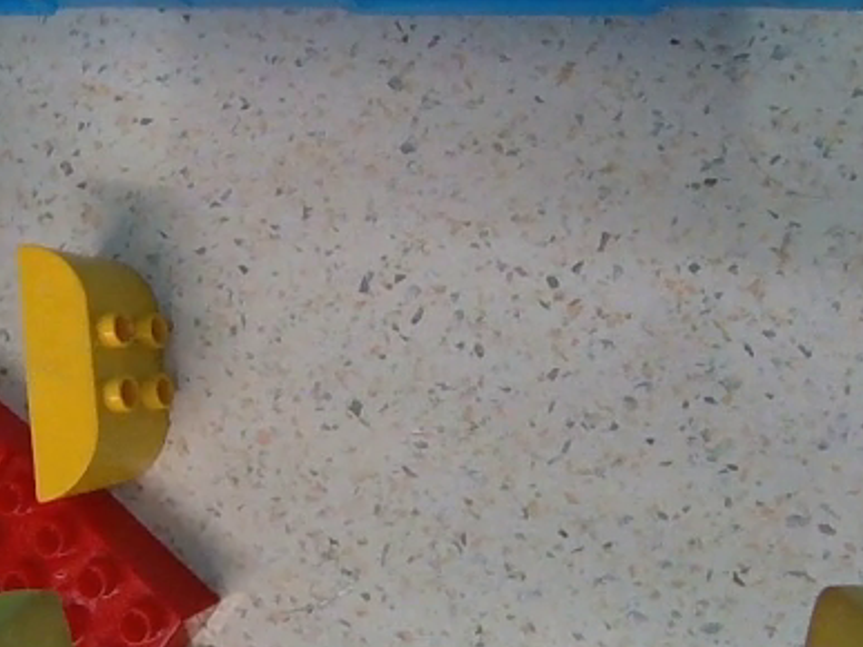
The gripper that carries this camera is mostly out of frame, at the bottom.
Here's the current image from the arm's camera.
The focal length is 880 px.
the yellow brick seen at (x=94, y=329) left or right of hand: left
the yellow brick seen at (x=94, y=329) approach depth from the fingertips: 12 cm
